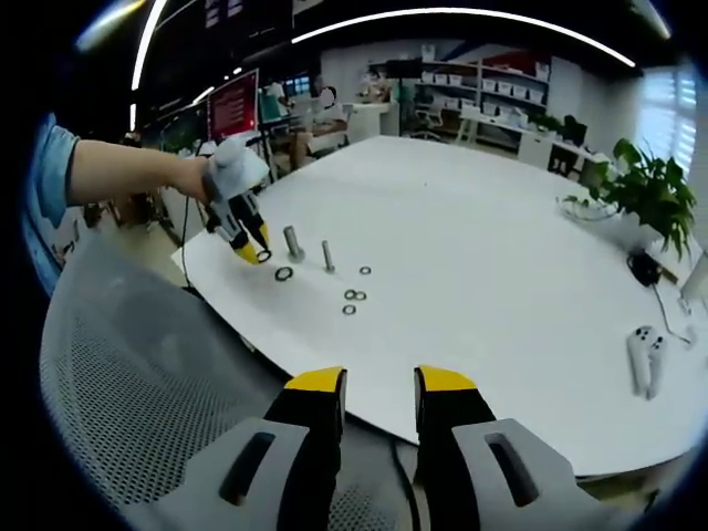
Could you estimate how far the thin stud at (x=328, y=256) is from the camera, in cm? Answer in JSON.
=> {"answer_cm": 38.0}
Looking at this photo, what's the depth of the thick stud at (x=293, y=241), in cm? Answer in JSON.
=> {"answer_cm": 40.4}
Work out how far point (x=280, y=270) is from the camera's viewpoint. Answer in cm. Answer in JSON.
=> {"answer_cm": 40.8}
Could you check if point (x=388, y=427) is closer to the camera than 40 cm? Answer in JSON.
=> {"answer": true}
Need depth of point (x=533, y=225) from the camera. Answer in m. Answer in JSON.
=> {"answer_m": 0.491}
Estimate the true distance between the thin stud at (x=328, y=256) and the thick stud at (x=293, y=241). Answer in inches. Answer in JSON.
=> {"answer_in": 3.1}
